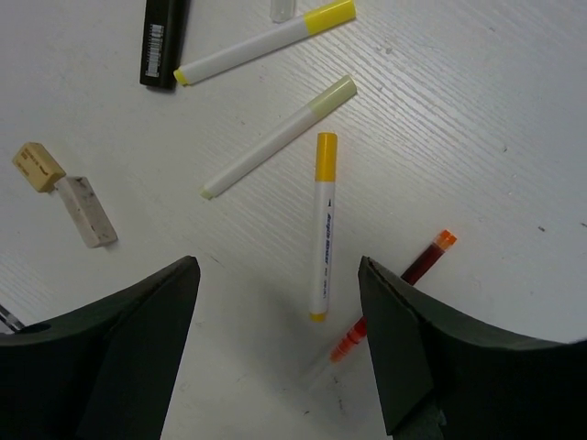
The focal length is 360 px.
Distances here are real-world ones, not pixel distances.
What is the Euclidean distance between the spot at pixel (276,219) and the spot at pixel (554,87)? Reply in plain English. Taking depth into account, the spot at pixel (276,219) and the spot at pixel (554,87) are 179 millimetres apart.
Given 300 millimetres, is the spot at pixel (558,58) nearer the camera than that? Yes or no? yes
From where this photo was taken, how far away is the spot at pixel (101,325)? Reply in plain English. The spot at pixel (101,325) is at a depth of 78 millimetres.
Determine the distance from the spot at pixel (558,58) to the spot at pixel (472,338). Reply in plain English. The real-world distance between the spot at pixel (558,58) and the spot at pixel (472,338) is approximately 204 millimetres.
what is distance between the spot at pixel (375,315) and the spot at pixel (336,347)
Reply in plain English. distance from the spot at pixel (375,315) to the spot at pixel (336,347) is roughly 127 millimetres
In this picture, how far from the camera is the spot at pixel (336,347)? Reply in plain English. Looking through the camera, the spot at pixel (336,347) is about 244 millimetres away.
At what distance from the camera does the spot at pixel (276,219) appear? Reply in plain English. By my estimate, the spot at pixel (276,219) is 243 millimetres from the camera.
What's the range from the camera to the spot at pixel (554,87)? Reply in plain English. Relative to the camera, the spot at pixel (554,87) sits at a depth of 199 millimetres.
